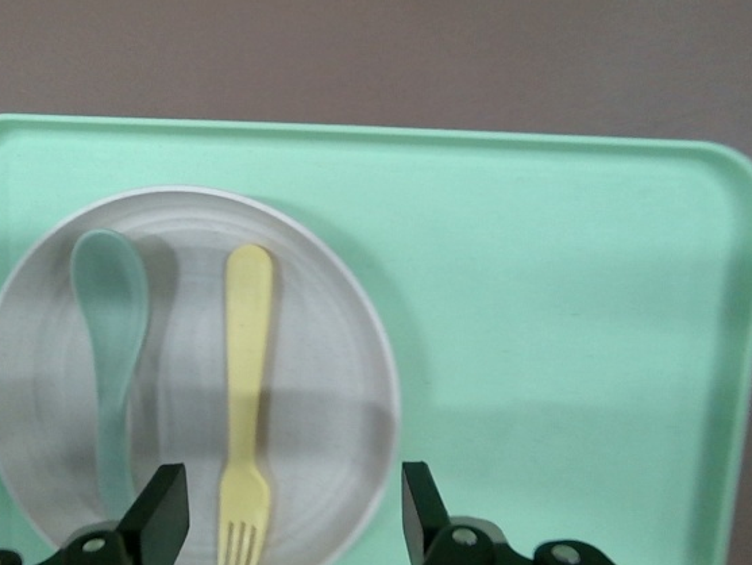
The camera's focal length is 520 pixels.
**Question:** Rotate this image 180 degrees: would the grey-green spoon located at [107, 271] then appear higher than the fork located at [246, 494]?
**Answer:** no

**Question:** Suppose the fork located at [246, 494] leans over sideways onto the grey-green spoon located at [107, 271]. Which side of the fork located at [246, 494] should be propped, right or left, camera's view?
**Answer:** left

**Question:** If you slide a card upward over the picture from the bottom, which of the grey-green spoon located at [107, 271] or the fork located at [246, 494] disappears later?
**Answer:** the grey-green spoon

**Question:** From the viewpoint of someone facing the lens, which side is the grey-green spoon located at [107, 271] on when compared to the fork located at [246, 494], left or right?
**Answer:** right

